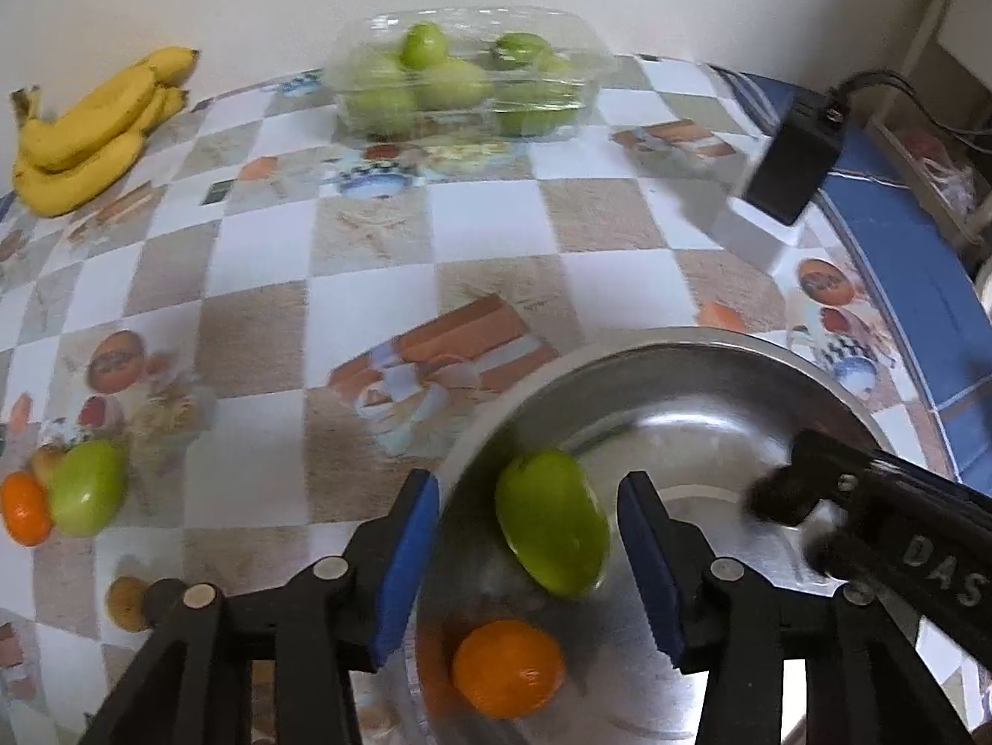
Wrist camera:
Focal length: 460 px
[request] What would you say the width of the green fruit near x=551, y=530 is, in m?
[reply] 0.035 meters.
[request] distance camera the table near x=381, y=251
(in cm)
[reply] 23.1 centimeters.
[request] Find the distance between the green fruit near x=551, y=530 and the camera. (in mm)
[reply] 146 millimeters.
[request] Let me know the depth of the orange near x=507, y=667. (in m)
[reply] 0.124 meters.
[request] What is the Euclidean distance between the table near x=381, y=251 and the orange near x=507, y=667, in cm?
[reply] 20.1 centimeters.
